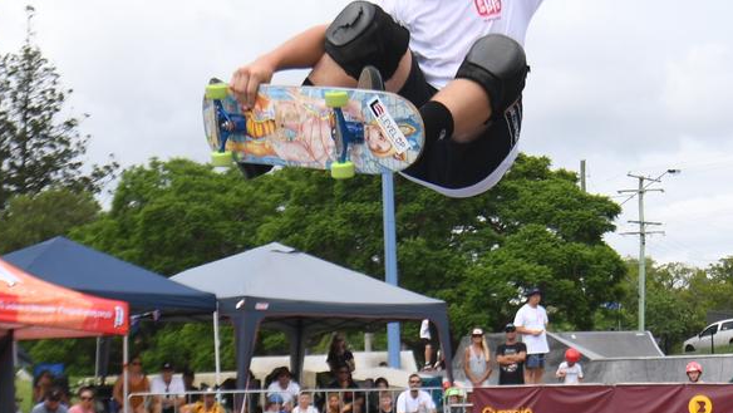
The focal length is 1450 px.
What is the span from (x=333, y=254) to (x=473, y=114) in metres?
34.4

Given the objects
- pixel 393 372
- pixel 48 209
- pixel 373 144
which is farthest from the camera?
pixel 48 209

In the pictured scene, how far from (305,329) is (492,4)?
1437 cm

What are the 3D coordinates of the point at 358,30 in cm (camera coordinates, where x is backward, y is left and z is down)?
(-958, 5, -116)

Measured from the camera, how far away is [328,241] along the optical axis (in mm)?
43151

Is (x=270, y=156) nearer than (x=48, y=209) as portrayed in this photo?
Yes

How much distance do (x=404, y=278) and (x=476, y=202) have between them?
10.7 feet

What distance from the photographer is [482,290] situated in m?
42.3

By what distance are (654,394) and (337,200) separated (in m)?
25.2

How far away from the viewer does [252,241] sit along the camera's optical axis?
46840 millimetres

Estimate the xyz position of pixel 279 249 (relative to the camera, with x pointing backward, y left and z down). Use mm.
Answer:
(-20975, 1239, 608)

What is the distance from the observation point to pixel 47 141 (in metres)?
60.9

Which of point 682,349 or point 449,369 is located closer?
point 449,369

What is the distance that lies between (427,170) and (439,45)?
2.90 feet

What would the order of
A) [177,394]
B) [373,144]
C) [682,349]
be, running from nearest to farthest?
[373,144]
[177,394]
[682,349]

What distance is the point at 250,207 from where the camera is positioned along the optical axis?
48.1 metres

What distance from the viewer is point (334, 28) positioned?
9.67 meters

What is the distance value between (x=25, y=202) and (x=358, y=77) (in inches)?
1806

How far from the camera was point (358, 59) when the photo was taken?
377 inches

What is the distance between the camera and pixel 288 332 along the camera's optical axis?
2398 cm

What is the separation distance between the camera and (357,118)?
9244 millimetres

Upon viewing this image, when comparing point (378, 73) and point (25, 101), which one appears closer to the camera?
point (378, 73)

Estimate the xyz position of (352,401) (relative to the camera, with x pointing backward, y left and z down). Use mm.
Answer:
(-19321, 182, 2568)
